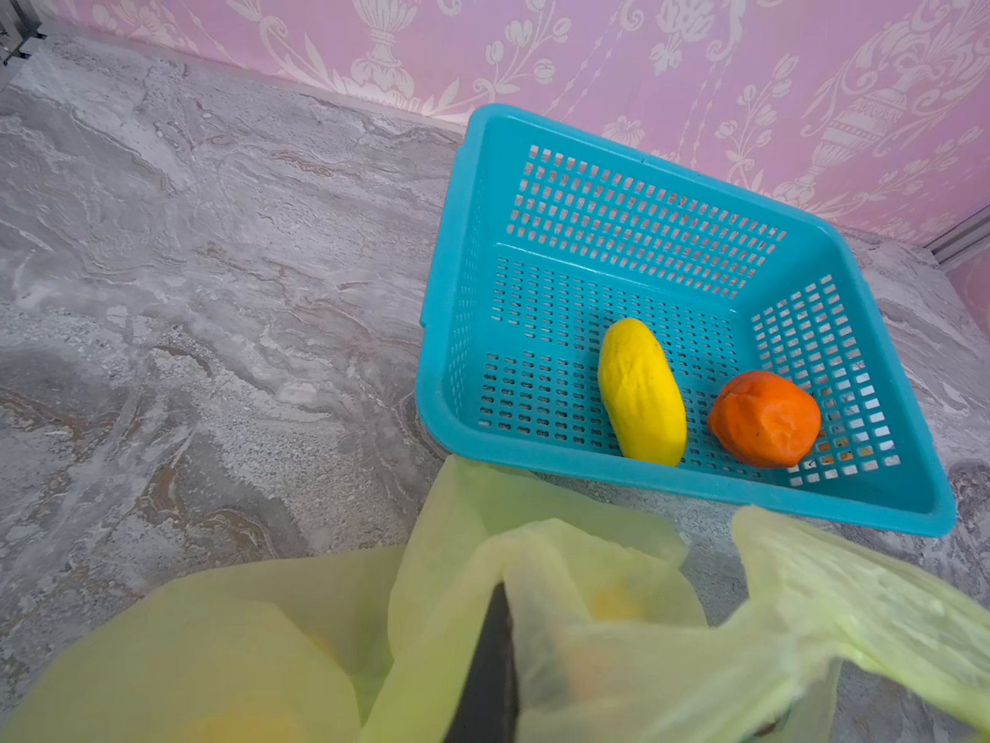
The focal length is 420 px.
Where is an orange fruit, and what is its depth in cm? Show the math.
Position in the image: (764, 419)
Opposite edges: (744, 462), (786, 379)
Size in the image = sqrt((786 - 744)**2 + (462 - 379)**2) = 93 px
Actual size ~ 6.9 cm
Distance = focal length * actual size / size in the image = 420 * 6.9 / 93 = 31.2 cm
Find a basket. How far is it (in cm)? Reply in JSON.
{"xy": [586, 236], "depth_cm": 39.2}
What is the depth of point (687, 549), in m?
0.32
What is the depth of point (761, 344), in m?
0.42
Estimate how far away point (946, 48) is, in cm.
43.8
